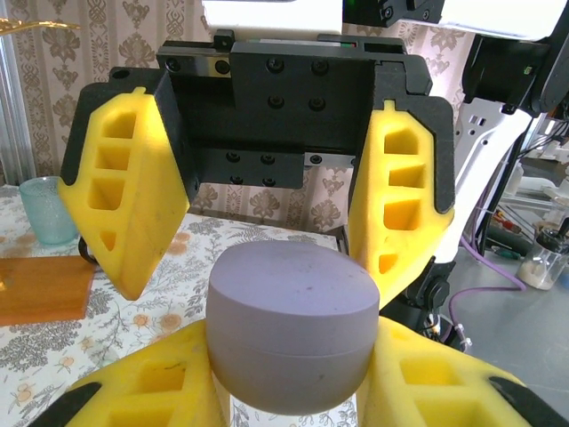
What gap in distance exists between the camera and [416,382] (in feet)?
0.23

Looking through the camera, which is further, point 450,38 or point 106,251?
point 450,38

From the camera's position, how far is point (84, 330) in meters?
0.43

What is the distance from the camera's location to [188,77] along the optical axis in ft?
0.46

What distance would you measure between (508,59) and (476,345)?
0.41 metres

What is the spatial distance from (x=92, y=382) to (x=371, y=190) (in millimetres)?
80

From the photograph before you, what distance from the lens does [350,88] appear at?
0.13m

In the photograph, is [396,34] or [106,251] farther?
[396,34]

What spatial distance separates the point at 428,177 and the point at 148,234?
89 millimetres

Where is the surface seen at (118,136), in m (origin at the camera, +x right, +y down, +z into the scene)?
(-0.056, -0.026, 0.115)

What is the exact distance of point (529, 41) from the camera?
0.33 metres

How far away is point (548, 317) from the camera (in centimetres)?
62.4

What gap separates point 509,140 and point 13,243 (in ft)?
2.38

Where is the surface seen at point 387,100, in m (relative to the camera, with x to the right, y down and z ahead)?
(0.032, -0.036, 0.111)

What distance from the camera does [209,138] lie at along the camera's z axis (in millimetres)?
154

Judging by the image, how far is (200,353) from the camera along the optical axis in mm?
72

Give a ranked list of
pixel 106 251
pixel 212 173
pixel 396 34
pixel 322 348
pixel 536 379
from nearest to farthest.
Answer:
pixel 322 348 < pixel 106 251 < pixel 212 173 < pixel 536 379 < pixel 396 34

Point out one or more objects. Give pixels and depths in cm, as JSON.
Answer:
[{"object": "lilac case", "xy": [292, 324], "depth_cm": 6.2}]
